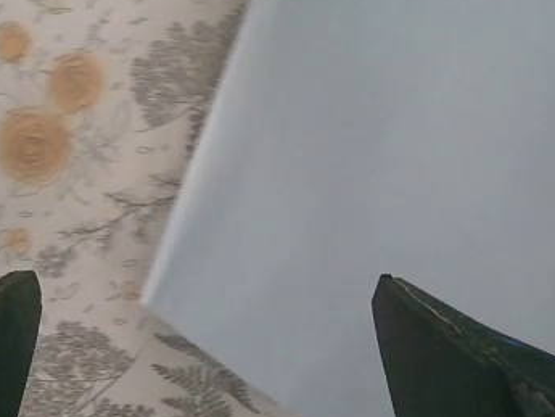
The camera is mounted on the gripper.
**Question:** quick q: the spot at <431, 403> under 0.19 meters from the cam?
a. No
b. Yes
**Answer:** b. Yes

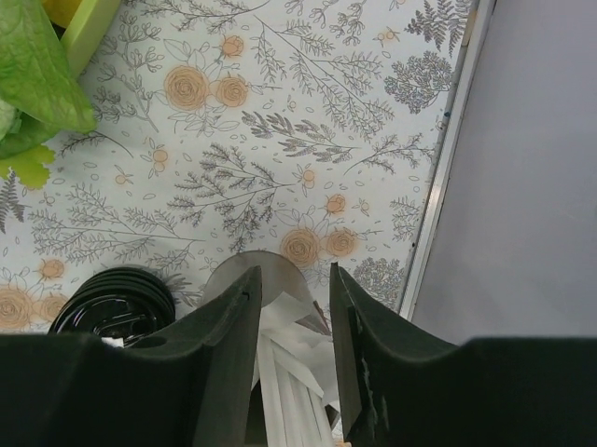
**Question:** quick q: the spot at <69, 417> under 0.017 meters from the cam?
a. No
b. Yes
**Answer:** a. No

